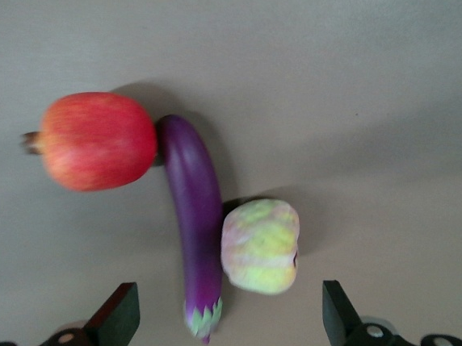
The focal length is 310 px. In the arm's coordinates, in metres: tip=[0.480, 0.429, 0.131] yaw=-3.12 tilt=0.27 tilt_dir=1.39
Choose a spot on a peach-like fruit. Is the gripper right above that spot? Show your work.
Peach-like fruit: at (260, 245)
Going straight down, the gripper lands at: (245, 187)
Gap right in the image ~ 0.013 m
Gap up in the image ~ -0.024 m
Image right, in the arm's axes = (cos(yaw), sin(yaw)) = (cos(-3.12), sin(-3.12)) = (-1.000, -0.022)
Image up, in the arm's axes = (-sin(yaw), cos(yaw)) = (0.022, -1.000)
Move = gap right * image right + gap up * image up = 0.013 * (-1.000, -0.022) + (-0.024) * (0.022, -1.000) = (-0.014, 0.024) m
Goal = tip + move = (0.480, 0.429) + (-0.014, 0.024) = (0.466, 0.453) m
Length of the move = sqrt((-0.014)**2 + 0.024**2) = 0.028 m
Lined up (within 0.02 m)? 0.028 >= 0.02, so no
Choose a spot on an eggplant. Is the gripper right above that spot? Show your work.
Eggplant: at (193, 212)
Going straight down, the gripper lands at: (245, 187)
Gap right in the image ~ -0.041 m
Gap up in the image ~ -0.007 m
Image right, in the arm's axes = (cos(yaw), sin(yaw)) = (cos(-3.12), sin(-3.12)) = (-1.000, -0.022)
Image up, in the arm's axes = (-sin(yaw), cos(yaw)) = (0.022, -1.000)
Move = gap right * image right + gap up * image up = -0.041 * (-1.000, -0.022) + (-0.007) * (0.022, -1.000) = (0.041, 0.008) m
Goal = tip + move = (0.480, 0.429) + (0.041, 0.008) = (0.521, 0.437) m
Length of the move = sqrt(0.041**2 + 0.008**2) = 0.042 m
Lined up (within 0.02 m)? 0.042 >= 0.02, so no
